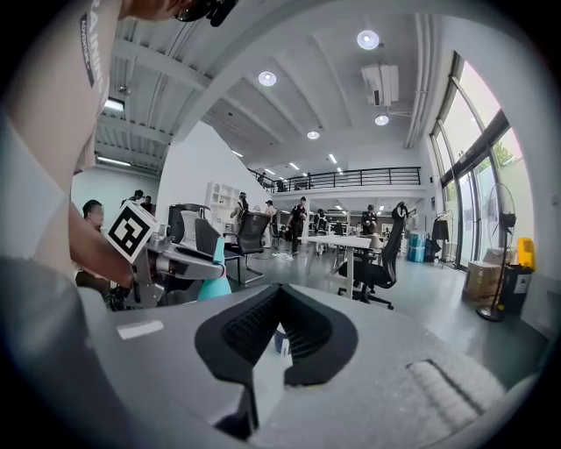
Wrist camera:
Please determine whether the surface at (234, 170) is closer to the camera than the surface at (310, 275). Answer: nope
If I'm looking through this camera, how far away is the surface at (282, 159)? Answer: 7.63 metres
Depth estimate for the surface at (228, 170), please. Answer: 3.92 metres
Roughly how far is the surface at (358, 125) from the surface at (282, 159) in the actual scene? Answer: 4.52 metres
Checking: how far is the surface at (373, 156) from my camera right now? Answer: 4.86 metres
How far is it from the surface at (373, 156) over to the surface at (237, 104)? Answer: 6.30 metres
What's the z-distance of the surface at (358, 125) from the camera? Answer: 4.67 metres
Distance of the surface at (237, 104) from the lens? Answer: 4.39 metres
